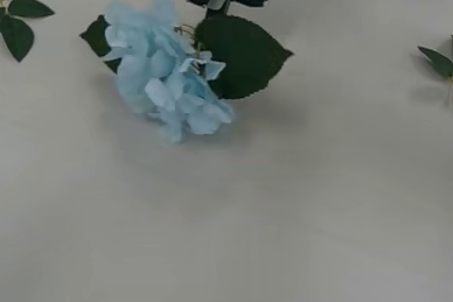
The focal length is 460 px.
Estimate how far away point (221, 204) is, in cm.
46.0
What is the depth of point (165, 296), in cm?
39.8
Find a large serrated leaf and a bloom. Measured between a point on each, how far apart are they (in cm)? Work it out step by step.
Large serrated leaf: at (250, 58), depth ≈ 44.2 cm
Bloom: at (154, 71), depth ≈ 44.7 cm
Difference across the image ≈ 9.3 cm
Depth difference = 44.7 − 44.2 = 0.5 cm
Total distance = √(difference across the image² + depth difference²) = √(9.3² + 0.5²) = 9.3 cm
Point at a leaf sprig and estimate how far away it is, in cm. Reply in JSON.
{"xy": [16, 35], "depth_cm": 56.5}
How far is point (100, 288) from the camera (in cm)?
39.7
